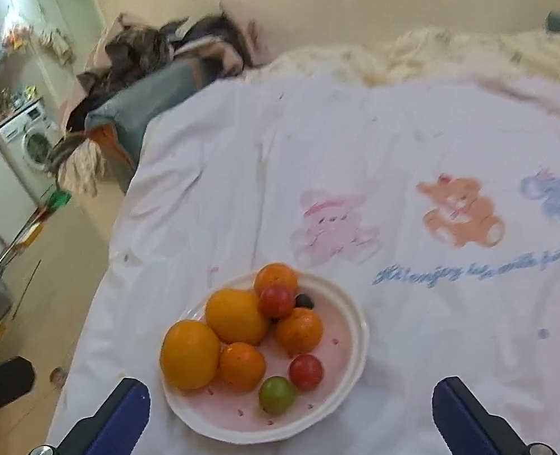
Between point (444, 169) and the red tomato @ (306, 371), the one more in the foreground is the red tomato @ (306, 371).
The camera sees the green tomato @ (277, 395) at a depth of 259 millimeters.
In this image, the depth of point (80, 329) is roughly 1137 millimeters.
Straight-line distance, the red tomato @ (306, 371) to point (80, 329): 1203 millimeters.
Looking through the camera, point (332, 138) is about 612 millimeters away.
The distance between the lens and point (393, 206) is 433 millimeters.
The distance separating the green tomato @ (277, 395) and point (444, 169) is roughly 393 millimeters.
